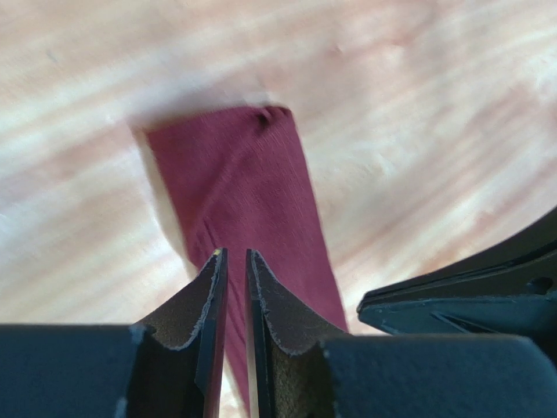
**Advance the TCP 5 centimetres along its approach direction: would it remain short of the cloth seen at [229, 151]? Reply YES or NO.**
YES

